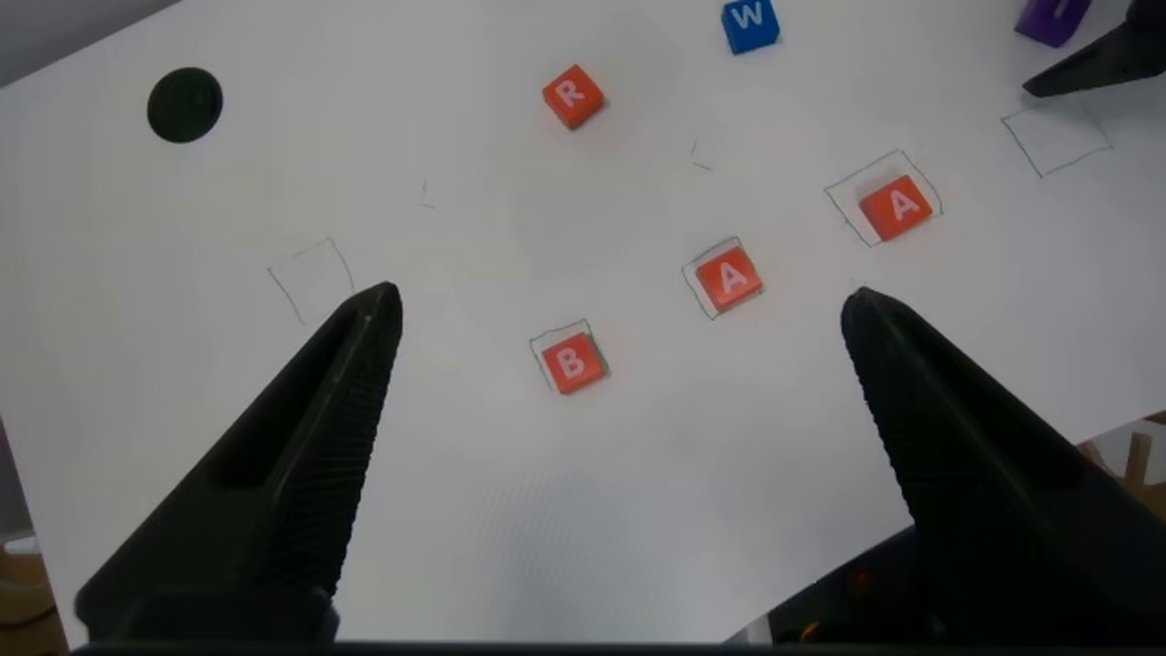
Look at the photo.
Input: Could you tell me the width of the block seen at (572, 93) in cm? Digits only.
Output: 3.1
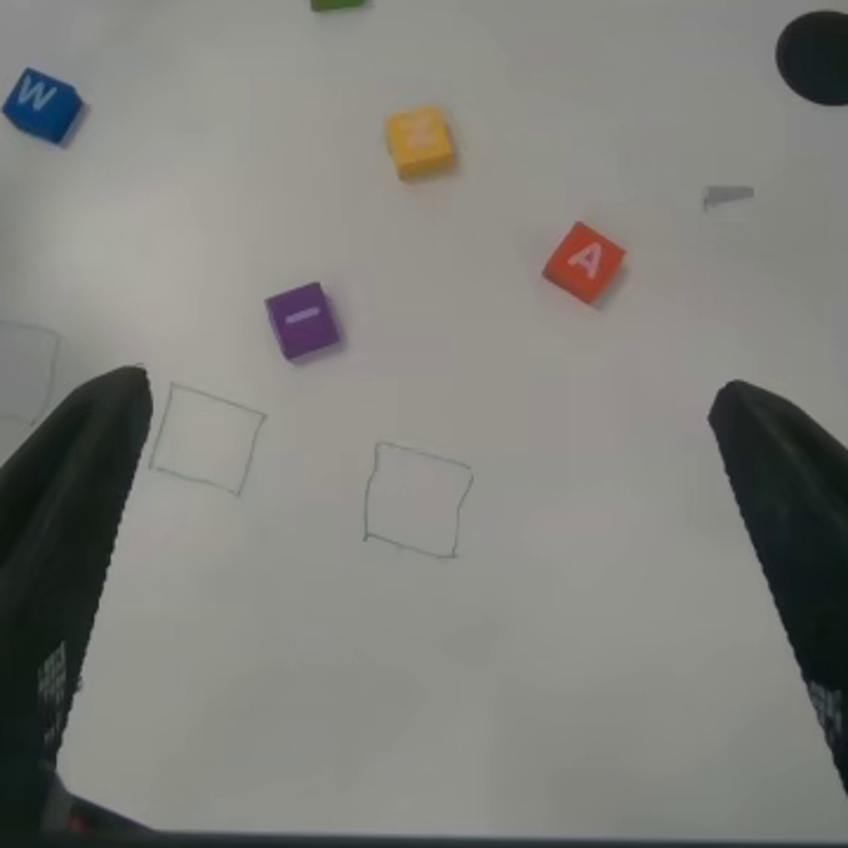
Input: Could you tell me the width of the purple block seen at (300, 314) in cm? Digits only.
Output: 3.1
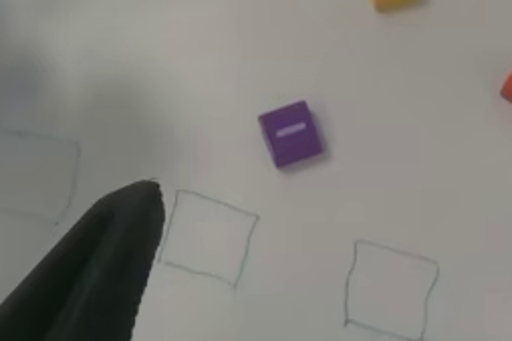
Input: Could you tell me the width of the pen-drawn square seen at (390, 273) in cm? Digits only.
Output: 4.8
